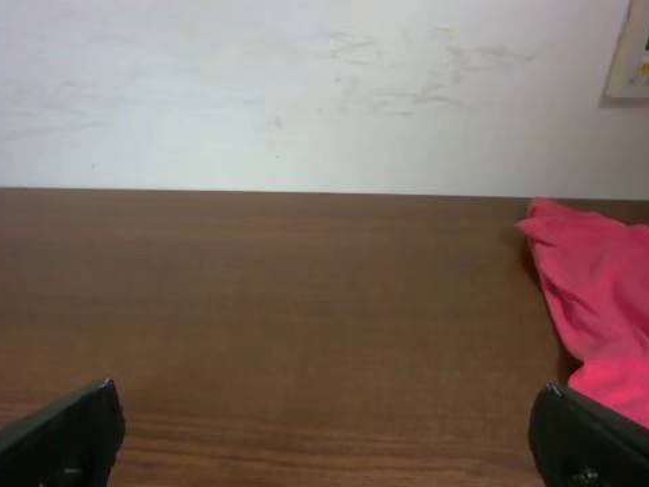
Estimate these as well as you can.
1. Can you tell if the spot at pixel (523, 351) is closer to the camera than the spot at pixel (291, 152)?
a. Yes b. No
a
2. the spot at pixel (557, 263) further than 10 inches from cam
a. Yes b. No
a
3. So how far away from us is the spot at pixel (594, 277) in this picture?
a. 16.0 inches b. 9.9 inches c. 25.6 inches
a
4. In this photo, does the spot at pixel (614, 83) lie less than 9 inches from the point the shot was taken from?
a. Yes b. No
b
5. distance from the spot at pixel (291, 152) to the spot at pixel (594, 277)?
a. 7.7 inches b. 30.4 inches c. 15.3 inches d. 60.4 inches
c
